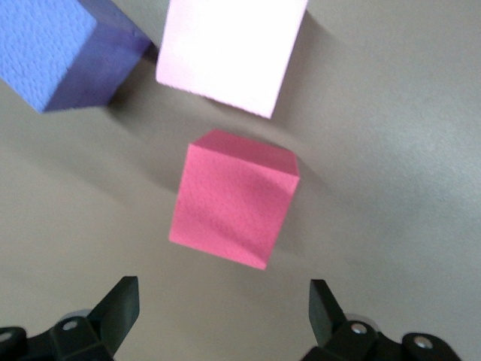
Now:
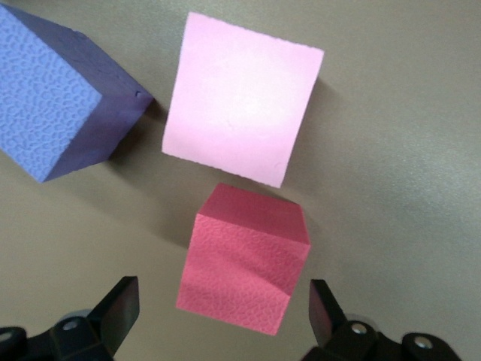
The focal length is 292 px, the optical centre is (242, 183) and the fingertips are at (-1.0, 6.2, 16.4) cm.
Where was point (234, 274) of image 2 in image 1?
[225, 206]
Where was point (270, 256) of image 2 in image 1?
[260, 188]
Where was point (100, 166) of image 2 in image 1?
[99, 111]
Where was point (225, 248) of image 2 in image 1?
[217, 179]
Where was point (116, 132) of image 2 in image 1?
[114, 72]
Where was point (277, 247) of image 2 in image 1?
[267, 179]
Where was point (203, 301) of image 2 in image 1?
[194, 234]
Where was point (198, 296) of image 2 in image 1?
[189, 229]
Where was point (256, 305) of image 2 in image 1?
[245, 238]
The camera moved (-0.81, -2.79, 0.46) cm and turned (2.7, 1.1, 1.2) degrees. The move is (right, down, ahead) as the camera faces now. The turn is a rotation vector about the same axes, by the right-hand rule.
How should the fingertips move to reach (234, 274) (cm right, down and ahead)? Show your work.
Match in image 1: (225, 206)
Lens distortion: small
Without the rotation = (225, 206) rotated by (-2.7, -1.1, -1.2) degrees = (220, 220)
Shift in y = 220 - 274 = -54 px
Pixels from centre = 220 - 183 = 37 px
Depth = (focal length × move down - pixels from centre × move ahead) / shift = (292 × (-2.79) - 37 × 0.46) / (-54) = (-814.68 - 17.02) / (-54) = -831.7 / (-54) = 15.4 cm
Right of the camera = (x - centre x) × depth / focal length = (234 - 242) × 15.4 / 292 = -0.4 cm
Down from the camera = (y - centre y) × depth / focal length = (274 - 183) × 15.4 / 292 = 4.8 cm
Offset = (right, down, depth) - fingertips = (-0.4, 4.8, 15.4) - (-1.0, 6.2, 16.4) = (0.6, -1.4, -1.0) cm
Between the fingers? maybe
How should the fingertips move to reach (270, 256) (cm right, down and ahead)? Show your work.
Match in image 1: (260, 188)
Lens distortion: small
Without the rotation = (260, 188) rotated by (-2.7, -1.1, -1.2) degrees = (255, 201)
Shift in y = 201 - 256 = -55 px
Pixels from centre = 201 - 183 = 18 px
Depth = (focal length × move down - pixels from centre × move ahead) / shift = (292 × (-2.79) - 18 × 0.46) / (-55) = (-814.68 - 8.28) / (-55) = -822.96 / (-55) = 15.0 cm
Right of the camera = (x - centre x) × depth / focal length = (270 - 242) × 15.0 / 292 = 1.4 cm
Down from the camera = (y - centre y) × depth / focal length = (256 - 183) × 15.0 / 292 = 3.8 cm
Offset = (right, down, depth) - fingertips = (1.4, 3.8, 15.0) - (-1.0, 6.2, 16.4) = (2.4, -2.4, -1.4) cm
Between the fingers? no
